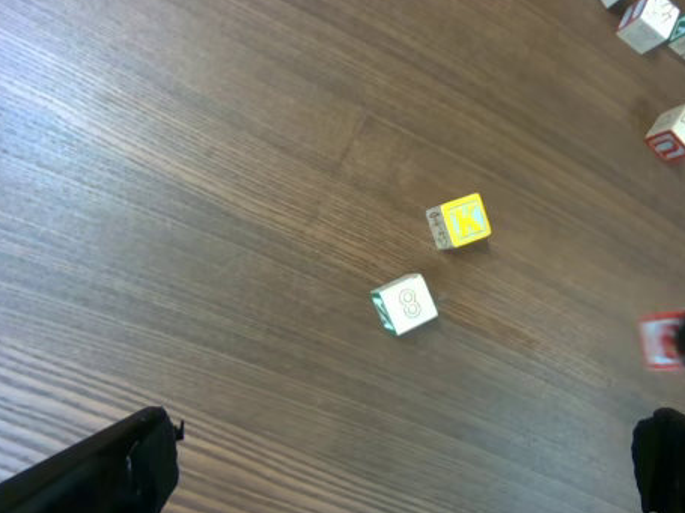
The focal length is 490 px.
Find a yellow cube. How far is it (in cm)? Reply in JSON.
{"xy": [459, 217], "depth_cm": 32.1}
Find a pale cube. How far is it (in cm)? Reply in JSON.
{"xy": [649, 18], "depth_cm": 37.7}
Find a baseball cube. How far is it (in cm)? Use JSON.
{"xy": [676, 134], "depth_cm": 38.0}
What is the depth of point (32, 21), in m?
0.28
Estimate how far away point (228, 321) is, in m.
0.30
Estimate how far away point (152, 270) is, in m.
0.29
